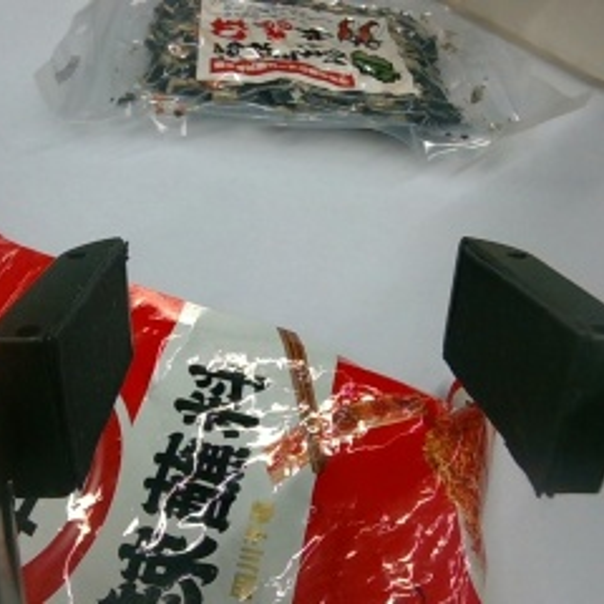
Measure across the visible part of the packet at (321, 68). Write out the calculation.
Actual size: about 31.8 cm
Endpoints: (59, 42), (567, 94)
Apparent size = sqrt((567 - 59)^2 + (94 - 42)^2) = 511 px
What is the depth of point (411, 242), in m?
0.244
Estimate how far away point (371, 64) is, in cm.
30.8
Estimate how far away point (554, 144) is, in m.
0.313
